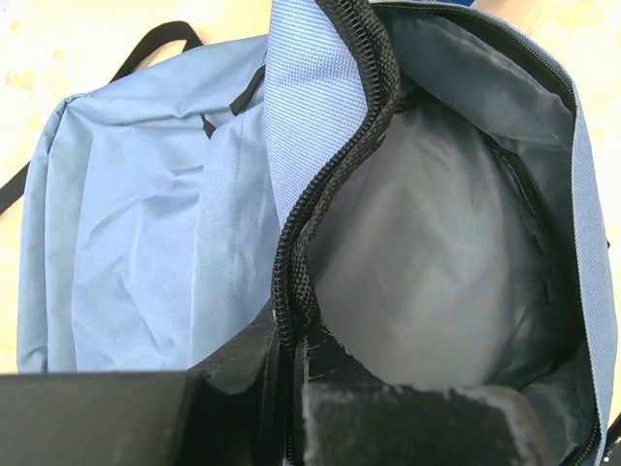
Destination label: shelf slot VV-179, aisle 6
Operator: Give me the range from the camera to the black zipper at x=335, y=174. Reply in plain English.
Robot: Depth: 113 millimeters.
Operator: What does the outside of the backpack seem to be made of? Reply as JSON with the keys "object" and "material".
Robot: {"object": "backpack", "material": "woven fabric"}
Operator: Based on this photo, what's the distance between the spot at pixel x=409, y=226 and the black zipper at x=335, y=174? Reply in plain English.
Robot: Close to 165 millimeters.
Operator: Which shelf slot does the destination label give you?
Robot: The label gives shelf slot VV-179.
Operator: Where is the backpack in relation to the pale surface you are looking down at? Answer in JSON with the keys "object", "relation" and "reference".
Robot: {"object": "backpack", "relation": "on", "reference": "pale surface"}
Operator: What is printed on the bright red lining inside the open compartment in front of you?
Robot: The lining is grey, not red.
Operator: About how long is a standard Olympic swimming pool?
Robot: An Olympic swimming pool is 50 metres long.
